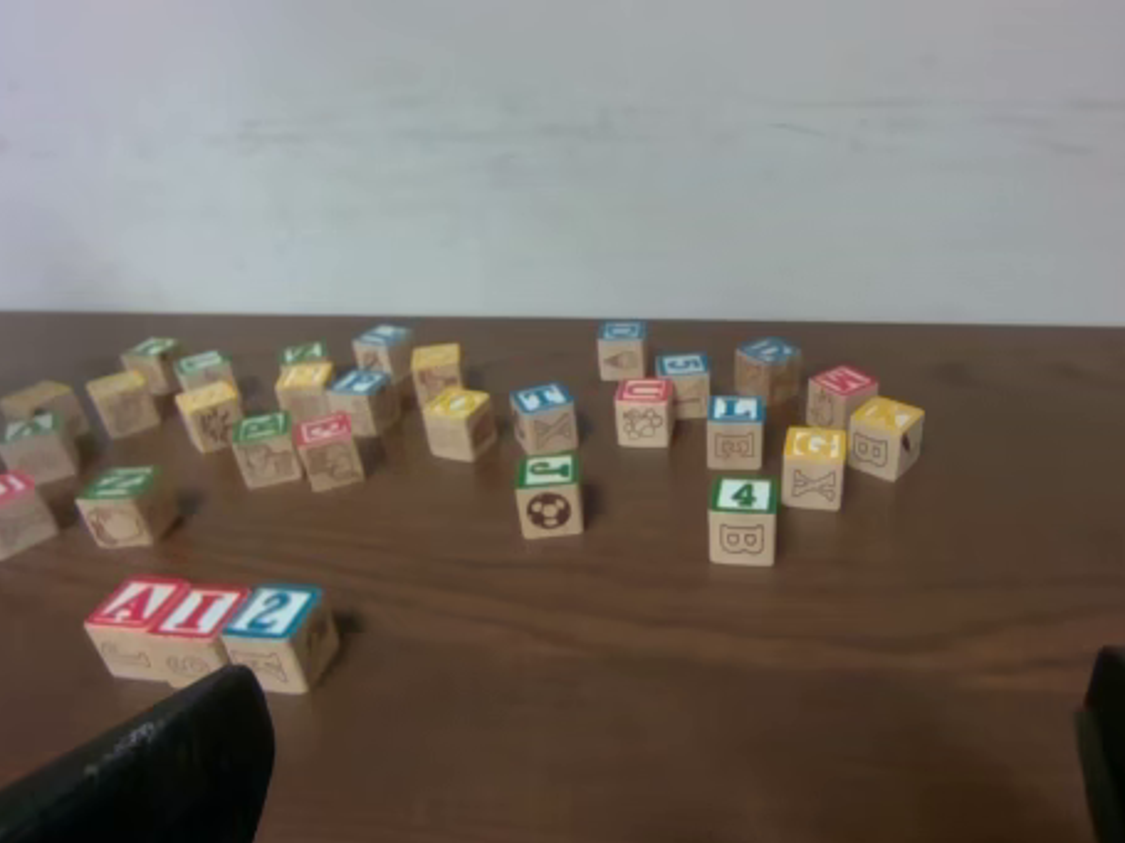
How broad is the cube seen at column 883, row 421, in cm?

4.2 centimetres.

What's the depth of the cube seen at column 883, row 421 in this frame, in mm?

420 millimetres.

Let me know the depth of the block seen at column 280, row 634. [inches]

11.9 inches.

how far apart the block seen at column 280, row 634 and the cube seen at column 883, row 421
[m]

0.298 metres.

